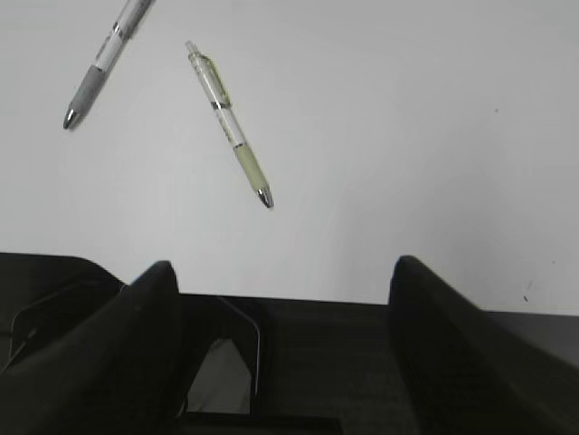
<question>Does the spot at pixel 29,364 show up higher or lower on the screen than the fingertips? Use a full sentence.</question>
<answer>The spot at pixel 29,364 is lower in the frame.</answer>
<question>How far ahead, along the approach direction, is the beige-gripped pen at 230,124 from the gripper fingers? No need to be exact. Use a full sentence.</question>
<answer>The gripper's remaining advance to be level with the beige-gripped pen at 230,124 is 24 centimetres.</answer>
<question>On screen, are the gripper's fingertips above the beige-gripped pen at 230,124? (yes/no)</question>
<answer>No.</answer>
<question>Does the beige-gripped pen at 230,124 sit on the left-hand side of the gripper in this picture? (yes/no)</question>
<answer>Yes.</answer>
